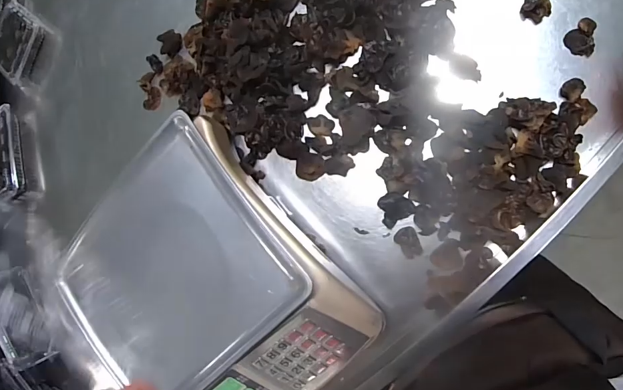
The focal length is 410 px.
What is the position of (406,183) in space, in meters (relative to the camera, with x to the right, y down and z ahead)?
(0.114, -0.014, 0.486)

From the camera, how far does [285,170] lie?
54.3cm

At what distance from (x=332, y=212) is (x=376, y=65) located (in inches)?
7.47

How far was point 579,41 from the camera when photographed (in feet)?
1.43

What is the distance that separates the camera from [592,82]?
436 millimetres

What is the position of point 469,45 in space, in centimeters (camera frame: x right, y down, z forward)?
(19.7, -19.1, 47.0)

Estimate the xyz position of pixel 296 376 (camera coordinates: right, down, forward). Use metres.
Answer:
(-0.034, 0.227, 0.490)

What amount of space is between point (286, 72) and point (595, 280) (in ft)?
4.60

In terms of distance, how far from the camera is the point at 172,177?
0.44m

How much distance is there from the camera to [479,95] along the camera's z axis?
1.517ft

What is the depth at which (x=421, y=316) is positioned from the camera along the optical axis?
500mm

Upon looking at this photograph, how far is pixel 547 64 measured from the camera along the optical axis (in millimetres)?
448

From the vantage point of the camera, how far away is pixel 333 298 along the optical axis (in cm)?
44.9

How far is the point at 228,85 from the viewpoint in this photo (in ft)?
1.75
